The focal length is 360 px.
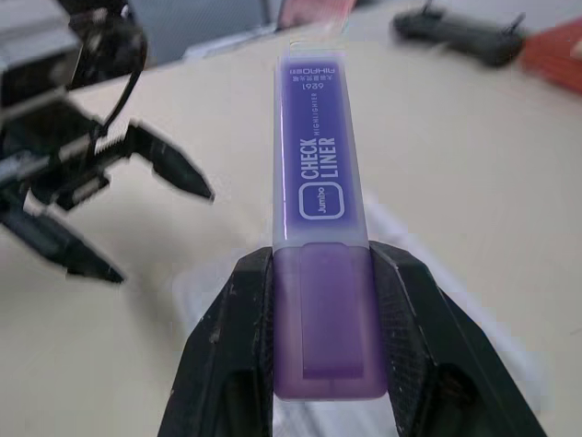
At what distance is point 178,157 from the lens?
0.26 meters

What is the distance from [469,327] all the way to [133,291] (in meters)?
0.28

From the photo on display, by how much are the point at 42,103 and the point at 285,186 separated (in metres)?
0.17

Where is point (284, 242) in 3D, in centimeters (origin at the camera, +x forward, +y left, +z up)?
(9.2, 0.2, -0.6)

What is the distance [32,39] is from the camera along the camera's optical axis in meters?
0.16

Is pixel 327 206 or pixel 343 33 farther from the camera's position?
pixel 343 33

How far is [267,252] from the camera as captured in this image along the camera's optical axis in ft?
0.30

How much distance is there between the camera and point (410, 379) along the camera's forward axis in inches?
2.51

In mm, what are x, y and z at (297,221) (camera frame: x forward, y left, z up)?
(94, -2, -1)

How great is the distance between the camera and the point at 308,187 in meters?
0.10

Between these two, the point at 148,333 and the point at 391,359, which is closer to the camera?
the point at 391,359

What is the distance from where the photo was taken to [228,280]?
77mm

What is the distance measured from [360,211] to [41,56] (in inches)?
6.63

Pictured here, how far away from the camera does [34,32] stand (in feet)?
0.52

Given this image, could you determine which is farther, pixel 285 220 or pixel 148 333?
pixel 148 333

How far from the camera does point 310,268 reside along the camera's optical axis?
8.7 cm

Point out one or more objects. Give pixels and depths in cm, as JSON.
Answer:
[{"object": "purple marker", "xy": [319, 229], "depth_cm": 9.2}]

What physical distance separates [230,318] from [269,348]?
1.1cm
